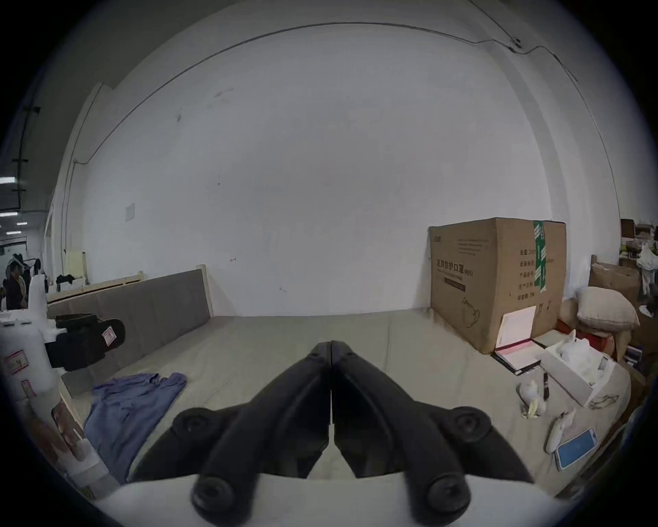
* **nearest to cam (the surface at (375, 345)|the surface at (275, 279)):** the surface at (375, 345)
* **range delta the surface at (415, 134) minus the surface at (174, 367):** 44.1 cm
* **the surface at (424, 144) camera distance:** 100.3 cm
* **sensor-to-surface at (392, 185) distance:** 106.5 cm
* **the surface at (473, 292) depth value:** 64.0 cm
